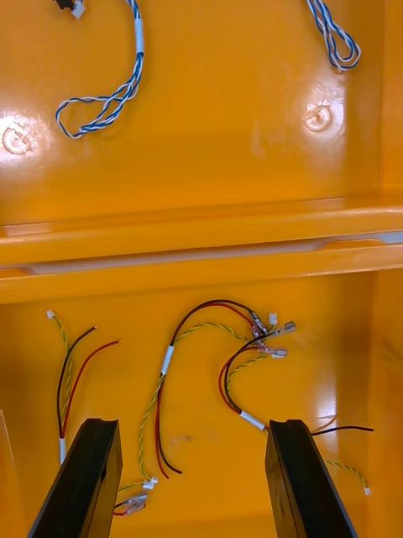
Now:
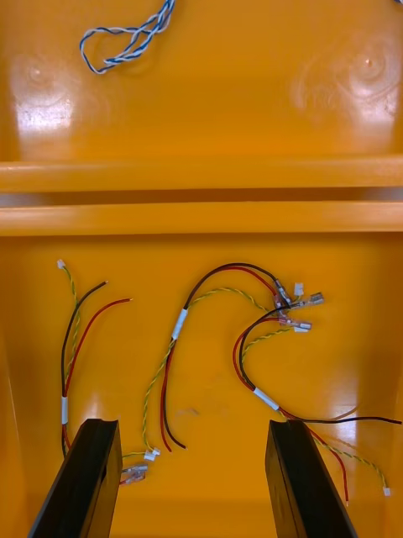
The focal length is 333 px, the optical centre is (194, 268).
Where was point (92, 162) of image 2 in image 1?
[79, 232]
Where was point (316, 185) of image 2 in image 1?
[280, 240]
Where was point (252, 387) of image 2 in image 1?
[238, 411]
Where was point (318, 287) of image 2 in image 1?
[290, 316]
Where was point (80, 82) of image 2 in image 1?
[57, 147]
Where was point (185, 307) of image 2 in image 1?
[171, 344]
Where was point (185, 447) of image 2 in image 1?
[182, 472]
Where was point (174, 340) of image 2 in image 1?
[163, 374]
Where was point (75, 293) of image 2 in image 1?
[67, 340]
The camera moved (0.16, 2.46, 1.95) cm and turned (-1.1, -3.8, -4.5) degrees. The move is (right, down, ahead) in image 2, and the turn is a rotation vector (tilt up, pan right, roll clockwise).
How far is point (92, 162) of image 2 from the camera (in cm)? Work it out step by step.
Match in image 1: (79, 232)
Lens distortion: small
Without the rotation = (79, 232) rotated by (1.1, 3.8, 4.5) degrees = (106, 218)
Disparity in y = 218 - 162 = 56 px
Pixels from centre = 218 - 268 = -50 px
Depth = (focal length * move down - pixels from centre * move ahead) / disparity = (333 * 2.46 - (-50) * 1.95) / 56 = (819.18 - (-97.5)) / 56 = 916.68 / 56 = 16.4 cm
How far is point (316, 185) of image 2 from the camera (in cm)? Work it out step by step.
Match in image 1: (280, 240)
Lens distortion: small
Without the rotation = (280, 240) rotated by (1.1, 3.8, 4.5) degrees = (306, 241)
Disparity in y = 241 - 185 = 56 px
Pixels from centre = 241 - 268 = -27 px
Depth = (focal length * move down - pixels from centre * move ahead) / disparity = (333 * 2.46 - (-27) * 1.95) / 56 = (819.18 - (-52.65)) / 56 = 871.83 / 56 = 15.6 cm
